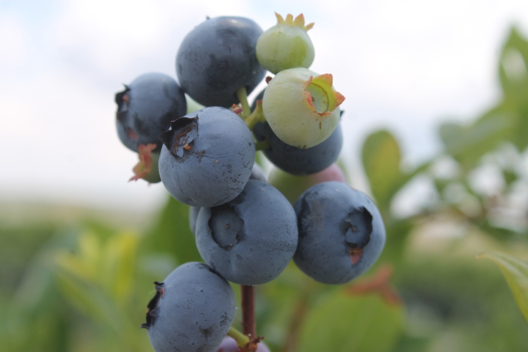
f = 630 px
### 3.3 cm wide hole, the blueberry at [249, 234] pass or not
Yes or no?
yes

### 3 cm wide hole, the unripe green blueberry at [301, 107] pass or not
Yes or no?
yes

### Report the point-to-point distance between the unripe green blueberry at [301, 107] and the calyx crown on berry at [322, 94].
0.4 cm

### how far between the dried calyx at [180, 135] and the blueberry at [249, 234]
1.8 cm

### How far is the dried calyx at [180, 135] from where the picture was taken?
9.4 cm

